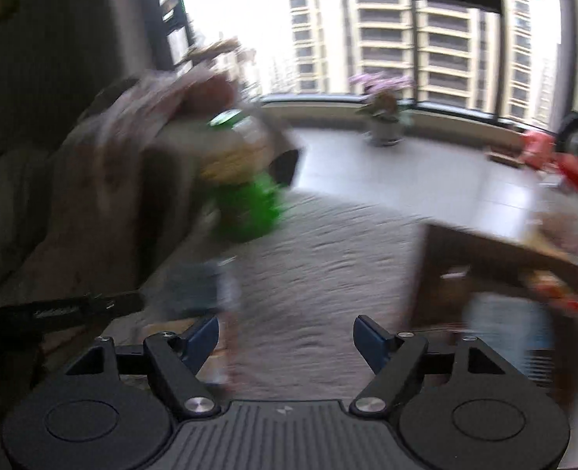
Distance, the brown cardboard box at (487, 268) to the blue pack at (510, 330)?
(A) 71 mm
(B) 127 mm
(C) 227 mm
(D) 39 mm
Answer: A
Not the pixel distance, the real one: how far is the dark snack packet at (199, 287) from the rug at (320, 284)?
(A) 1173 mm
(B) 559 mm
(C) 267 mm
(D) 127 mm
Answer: D
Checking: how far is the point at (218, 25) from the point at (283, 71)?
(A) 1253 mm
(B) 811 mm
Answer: B
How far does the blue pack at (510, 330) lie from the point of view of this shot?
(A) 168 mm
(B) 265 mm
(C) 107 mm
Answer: A
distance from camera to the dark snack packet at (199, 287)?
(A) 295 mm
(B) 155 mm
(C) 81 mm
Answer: A
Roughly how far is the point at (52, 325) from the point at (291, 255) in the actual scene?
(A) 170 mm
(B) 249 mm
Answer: B
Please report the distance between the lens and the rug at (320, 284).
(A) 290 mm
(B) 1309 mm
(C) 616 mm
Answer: A
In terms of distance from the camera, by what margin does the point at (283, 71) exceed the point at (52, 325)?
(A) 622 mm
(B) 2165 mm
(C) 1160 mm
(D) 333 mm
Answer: B
